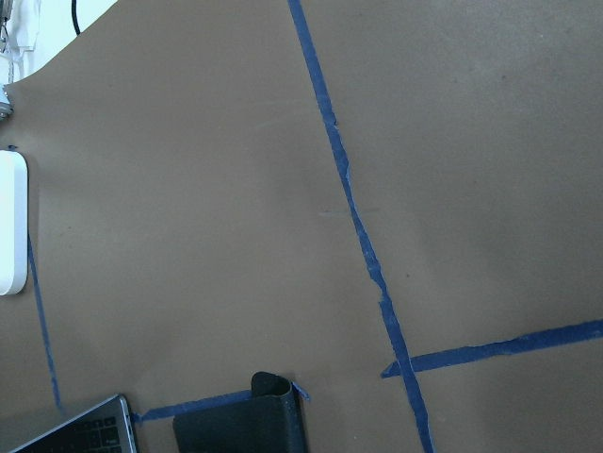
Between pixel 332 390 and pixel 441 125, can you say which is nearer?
pixel 441 125

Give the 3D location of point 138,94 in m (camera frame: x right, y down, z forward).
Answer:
(-0.160, -0.127, 0.425)

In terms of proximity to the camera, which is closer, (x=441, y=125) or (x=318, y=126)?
(x=441, y=125)

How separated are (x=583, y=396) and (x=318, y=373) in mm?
168

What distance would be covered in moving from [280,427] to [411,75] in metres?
0.267

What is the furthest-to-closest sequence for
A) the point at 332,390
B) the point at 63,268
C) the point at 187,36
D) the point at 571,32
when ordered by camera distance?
the point at 63,268 > the point at 187,36 > the point at 332,390 > the point at 571,32

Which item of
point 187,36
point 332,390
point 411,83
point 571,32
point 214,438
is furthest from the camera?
point 187,36

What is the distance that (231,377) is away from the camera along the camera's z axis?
36.5 cm

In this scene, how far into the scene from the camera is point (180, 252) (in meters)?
0.395

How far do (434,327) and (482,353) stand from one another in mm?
32

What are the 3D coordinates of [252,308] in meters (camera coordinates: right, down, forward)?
(-0.041, 0.068, 0.356)

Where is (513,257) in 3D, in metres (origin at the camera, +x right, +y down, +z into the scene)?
(0.128, 0.019, 0.265)

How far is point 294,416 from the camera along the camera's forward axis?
317mm

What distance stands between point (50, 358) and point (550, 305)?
0.495m

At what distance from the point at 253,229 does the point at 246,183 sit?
3.9cm

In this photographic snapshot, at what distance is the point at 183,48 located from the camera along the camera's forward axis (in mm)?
398

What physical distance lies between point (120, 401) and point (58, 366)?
114 mm

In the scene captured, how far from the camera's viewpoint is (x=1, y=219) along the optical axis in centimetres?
50.0

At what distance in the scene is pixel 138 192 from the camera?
0.422 m

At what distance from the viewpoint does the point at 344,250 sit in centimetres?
31.8

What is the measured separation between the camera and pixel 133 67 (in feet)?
1.408

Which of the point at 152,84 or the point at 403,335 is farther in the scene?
the point at 152,84

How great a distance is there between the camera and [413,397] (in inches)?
11.49
